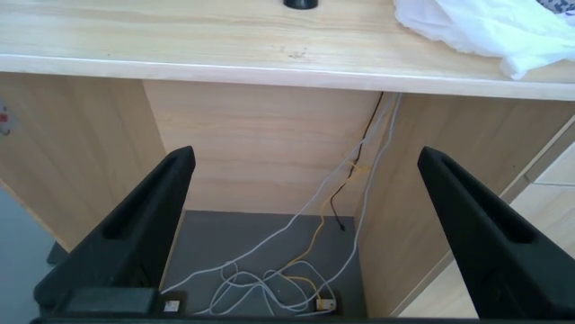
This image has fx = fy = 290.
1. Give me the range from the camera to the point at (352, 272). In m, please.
1.193 m
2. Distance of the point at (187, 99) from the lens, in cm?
92.8 cm
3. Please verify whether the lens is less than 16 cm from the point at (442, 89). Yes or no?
no
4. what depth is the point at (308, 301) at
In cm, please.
109.5 cm
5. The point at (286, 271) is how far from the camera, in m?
1.188 m
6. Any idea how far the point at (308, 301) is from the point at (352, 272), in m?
0.220 m
